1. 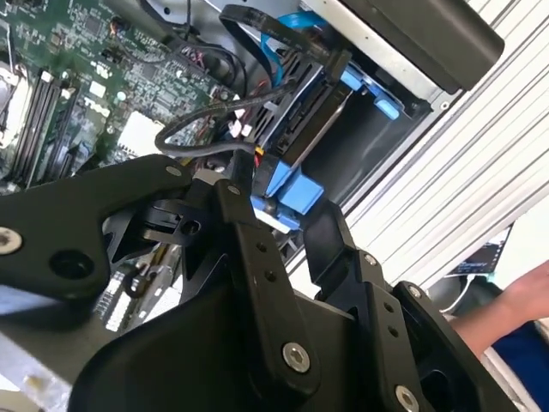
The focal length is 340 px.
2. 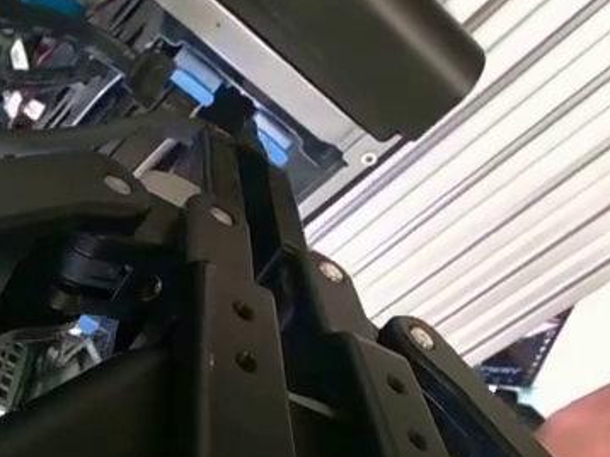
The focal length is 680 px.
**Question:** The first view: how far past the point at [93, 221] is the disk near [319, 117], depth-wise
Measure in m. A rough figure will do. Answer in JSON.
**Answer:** {"value_m": 0.14}

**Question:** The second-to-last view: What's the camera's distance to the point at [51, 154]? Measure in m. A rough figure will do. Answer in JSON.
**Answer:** {"value_m": 0.36}

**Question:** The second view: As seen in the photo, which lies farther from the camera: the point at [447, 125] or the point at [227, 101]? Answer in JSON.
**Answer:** {"value": "point at [447, 125]"}

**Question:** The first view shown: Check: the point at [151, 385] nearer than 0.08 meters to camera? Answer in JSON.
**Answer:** {"value": true}

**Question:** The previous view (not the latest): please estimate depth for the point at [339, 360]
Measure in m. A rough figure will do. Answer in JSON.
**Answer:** {"value_m": 0.08}

